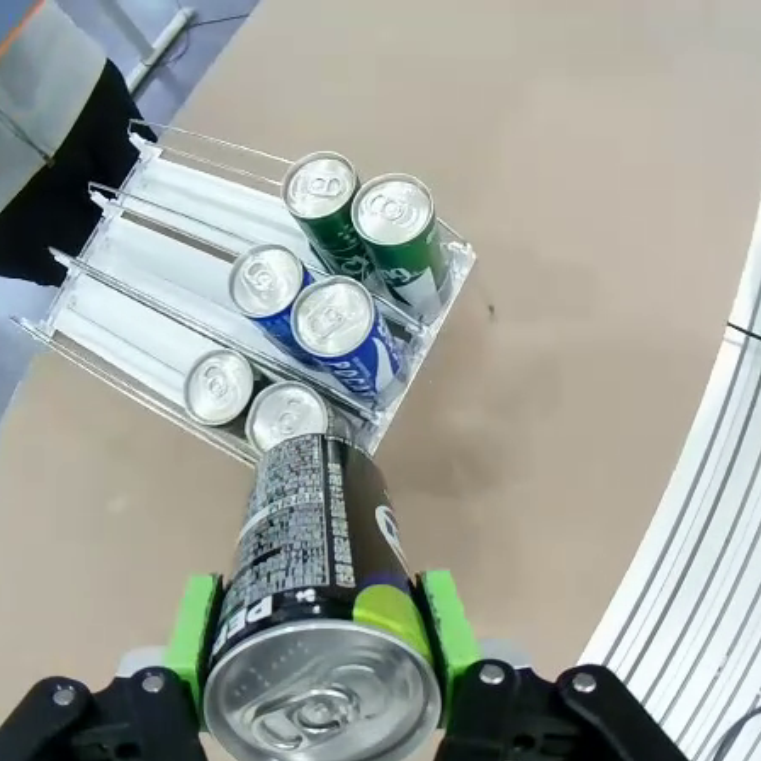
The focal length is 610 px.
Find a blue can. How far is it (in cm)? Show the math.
Location: (338, 323)
Edges: (321, 363), (374, 310)
Size in the image = sqrt((374 - 321)^2 + (363 - 310)^2) = 75 px
Physical size: about 4.4 cm
Distance = focal length * physical size / size in the image = 610 * 4.4 / 75 = 35.8 cm
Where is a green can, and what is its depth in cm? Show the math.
Location: (394, 219)
Edges: (368, 255), (438, 240)
Size in the image = sqrt((438 - 368)^2 + (255 - 240)^2) = 72 px
Physical size: about 4.6 cm
Distance = focal length * physical size / size in the image = 610 * 4.6 / 72 = 39.0 cm
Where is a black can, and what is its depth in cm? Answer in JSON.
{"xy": [323, 692], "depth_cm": 11.0}
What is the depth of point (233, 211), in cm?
56.2
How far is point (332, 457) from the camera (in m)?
0.177
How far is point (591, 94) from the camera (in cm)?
49.2
